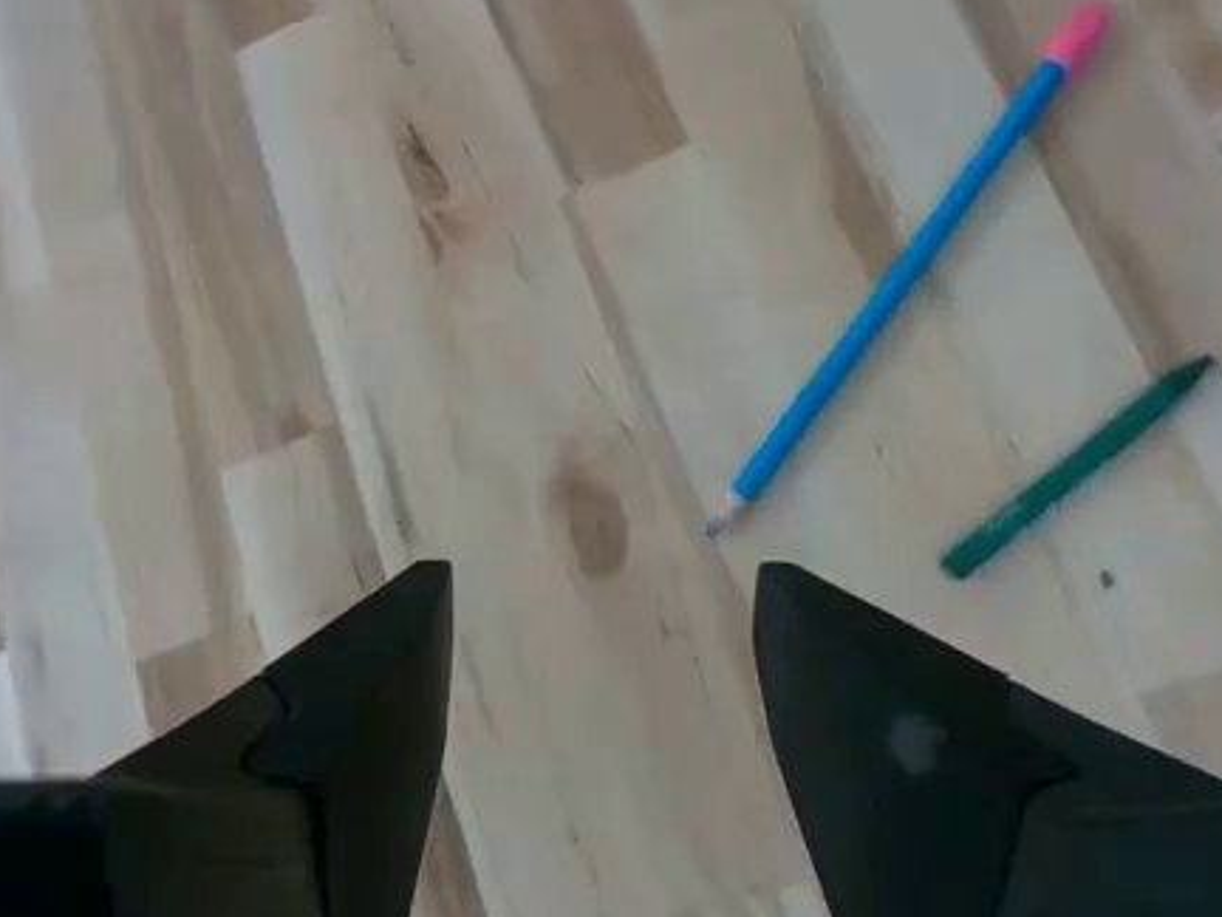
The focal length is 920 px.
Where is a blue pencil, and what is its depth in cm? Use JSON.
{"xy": [1079, 35], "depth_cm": 25.7}
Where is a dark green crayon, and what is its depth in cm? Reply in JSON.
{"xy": [1110, 440], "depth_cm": 24.0}
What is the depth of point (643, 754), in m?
0.255
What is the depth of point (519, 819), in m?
0.259
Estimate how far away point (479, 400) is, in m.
0.283
